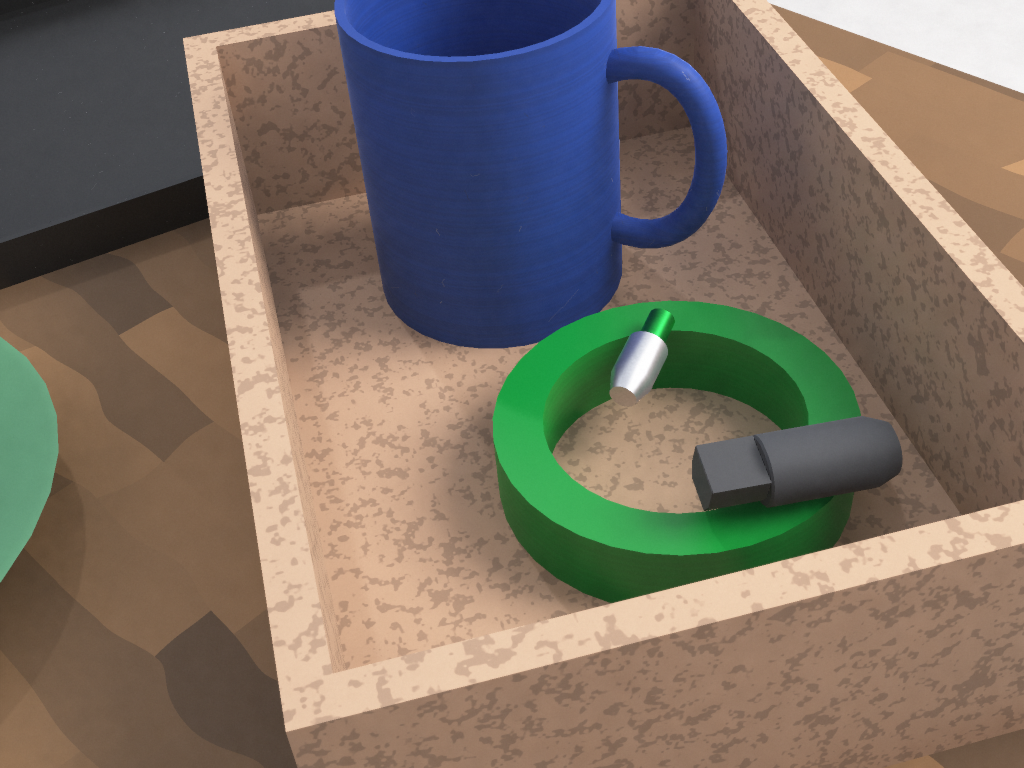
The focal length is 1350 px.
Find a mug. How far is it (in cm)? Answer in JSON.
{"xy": [507, 159], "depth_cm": 40.4}
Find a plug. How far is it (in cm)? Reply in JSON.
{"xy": [797, 463], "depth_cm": 34.7}
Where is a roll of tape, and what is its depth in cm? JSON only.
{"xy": [644, 541], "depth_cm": 35.4}
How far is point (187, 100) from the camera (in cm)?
59.3
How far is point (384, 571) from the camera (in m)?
0.384
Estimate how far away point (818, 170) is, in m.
0.430
